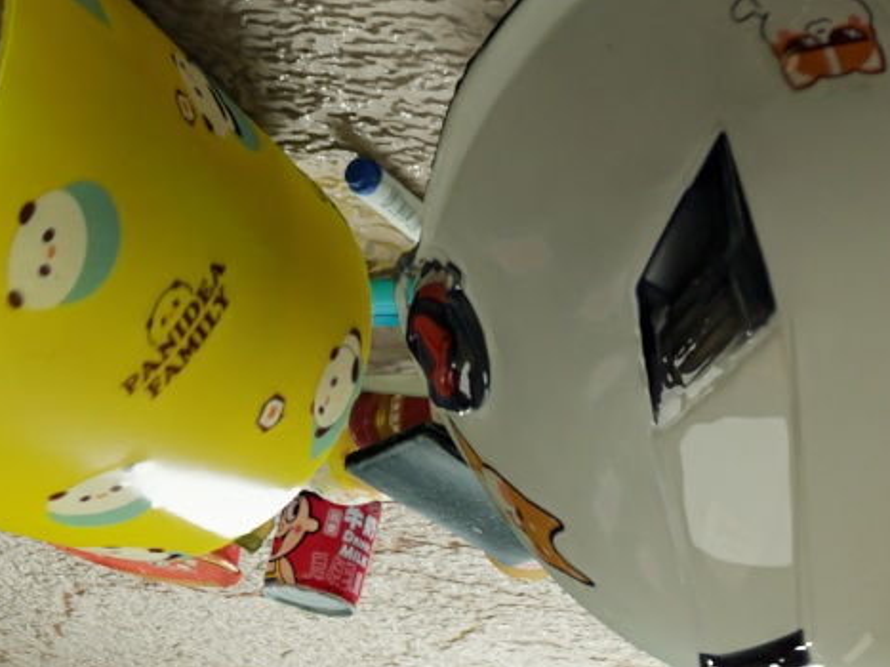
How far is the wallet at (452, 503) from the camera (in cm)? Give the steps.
Edges: (348, 457), (537, 565)
True span ≈ 11.6 cm
Apparent span = √((537 - 348)² + (565 - 457)²) = 218 px
Focal length ≈ 1750 px
Depth = focal length · true span / apparent span = 1750 · 11.6 / 218 = 93.1 cm
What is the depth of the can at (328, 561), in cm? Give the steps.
Edges: (331, 501), (303, 610)
True span ≈ 7.6 cm
Apparent span = √((331 - 303)² + (610 - 501)²) = 113 px
Depth = focal length · true span / apparent span = 1750 · 7.6 / 113 = 117.7 cm
